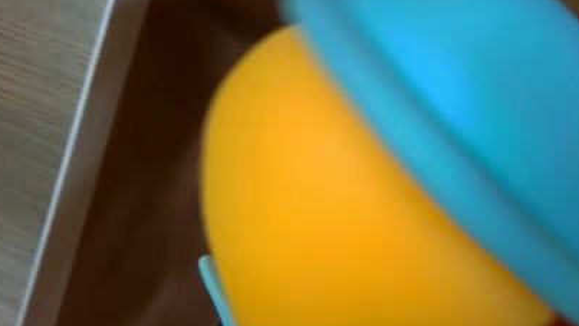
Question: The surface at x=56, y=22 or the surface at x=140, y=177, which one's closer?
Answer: the surface at x=140, y=177

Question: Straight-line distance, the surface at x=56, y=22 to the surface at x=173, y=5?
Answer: ~10.5 cm

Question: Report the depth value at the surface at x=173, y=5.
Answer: ~13.0 cm

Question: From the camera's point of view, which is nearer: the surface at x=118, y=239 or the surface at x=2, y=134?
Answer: the surface at x=118, y=239

